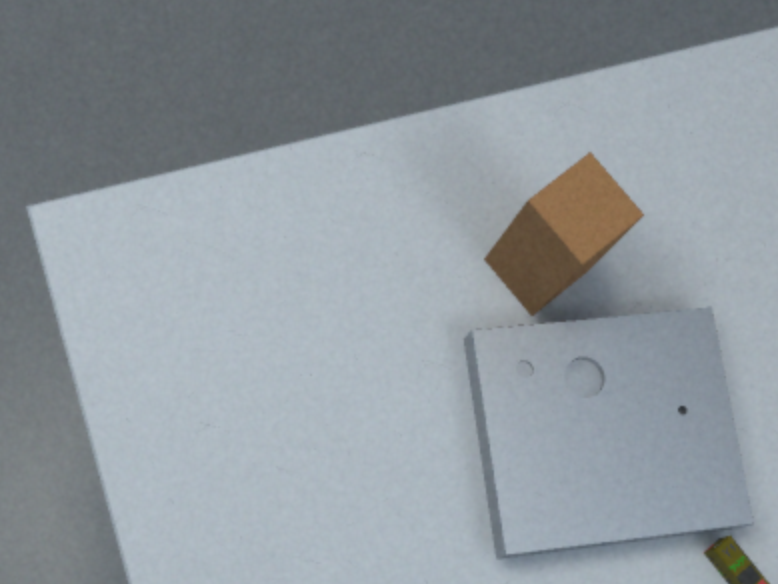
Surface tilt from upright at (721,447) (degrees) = 90
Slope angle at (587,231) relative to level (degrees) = 0
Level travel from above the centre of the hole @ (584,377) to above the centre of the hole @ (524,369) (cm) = 4.4
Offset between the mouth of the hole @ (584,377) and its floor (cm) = 0.8
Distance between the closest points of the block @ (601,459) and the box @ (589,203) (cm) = 1.2
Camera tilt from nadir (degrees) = 18
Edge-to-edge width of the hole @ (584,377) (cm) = 3.0
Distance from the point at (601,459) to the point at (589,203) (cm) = 18.8
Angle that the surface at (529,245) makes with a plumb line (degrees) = 0
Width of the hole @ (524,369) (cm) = 1.3
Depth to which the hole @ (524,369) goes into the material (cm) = 0.4
